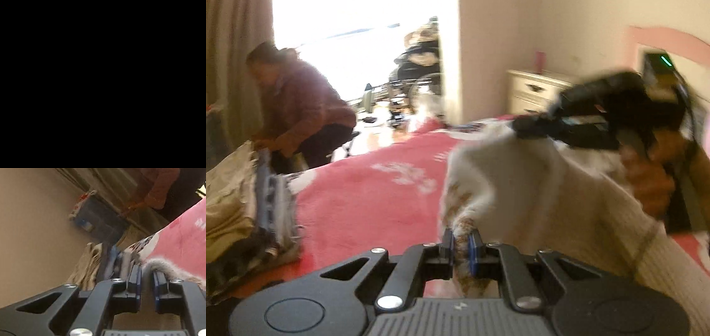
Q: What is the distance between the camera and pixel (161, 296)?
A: 90 mm
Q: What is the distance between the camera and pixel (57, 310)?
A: 72 mm
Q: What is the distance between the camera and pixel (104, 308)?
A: 75 mm
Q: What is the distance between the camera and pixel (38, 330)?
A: 61 mm
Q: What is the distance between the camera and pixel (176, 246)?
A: 490 mm
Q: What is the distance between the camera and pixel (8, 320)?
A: 66 mm
